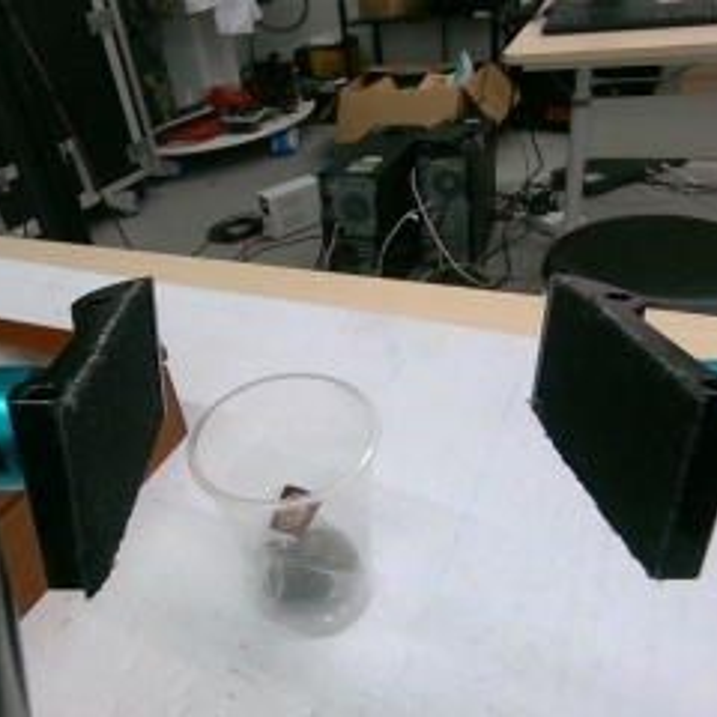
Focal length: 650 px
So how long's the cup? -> About 101 mm.
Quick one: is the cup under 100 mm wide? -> Yes.
